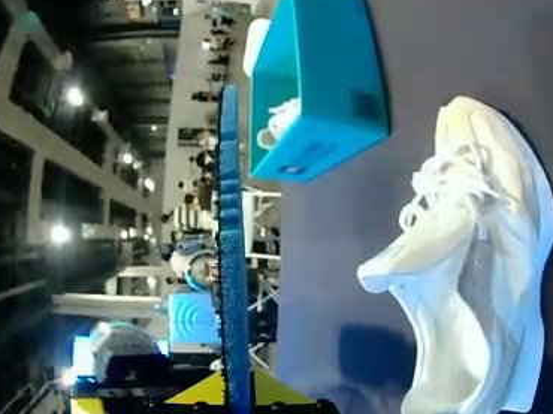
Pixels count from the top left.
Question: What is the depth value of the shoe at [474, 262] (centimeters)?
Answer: Maybe 17.1 cm.

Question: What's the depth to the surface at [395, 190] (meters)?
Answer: Somewhere near 0.428 m.

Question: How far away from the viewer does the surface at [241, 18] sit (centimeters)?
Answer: Roughly 630.7 cm.

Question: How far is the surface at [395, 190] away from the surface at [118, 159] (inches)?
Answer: approx 314.8 in

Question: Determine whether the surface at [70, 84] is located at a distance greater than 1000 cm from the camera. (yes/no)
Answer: No.

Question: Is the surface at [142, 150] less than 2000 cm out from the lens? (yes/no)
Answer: Yes.

